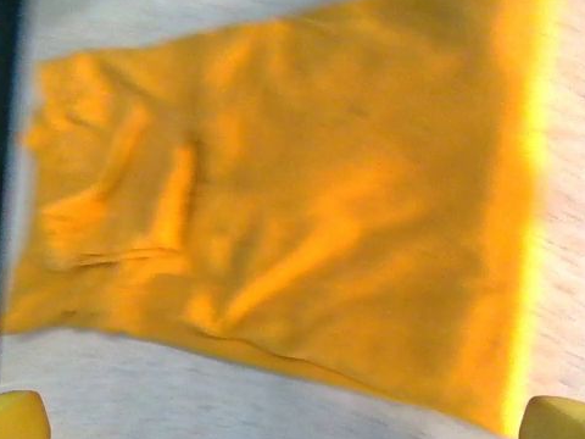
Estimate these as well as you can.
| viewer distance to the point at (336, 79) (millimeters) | 281 |
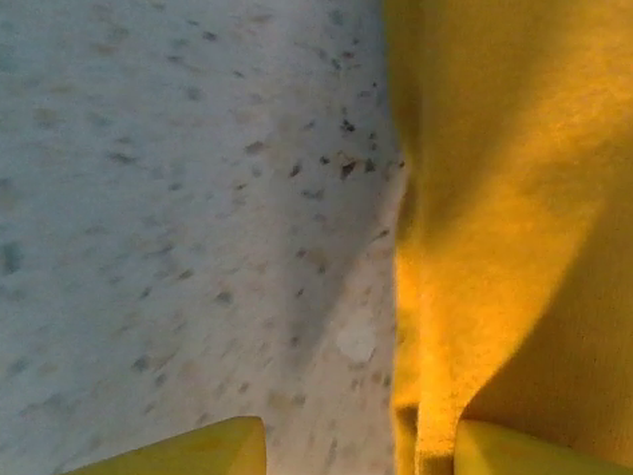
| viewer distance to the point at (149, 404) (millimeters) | 97 |
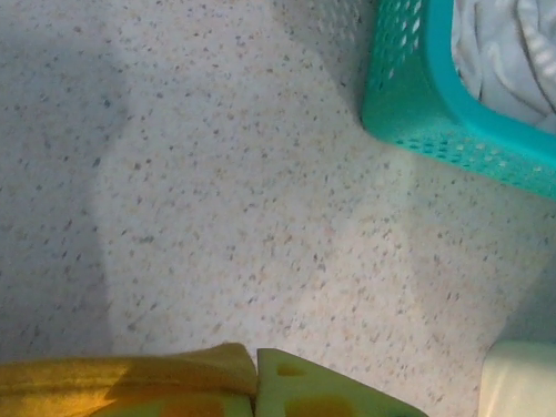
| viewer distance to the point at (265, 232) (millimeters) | 245 |
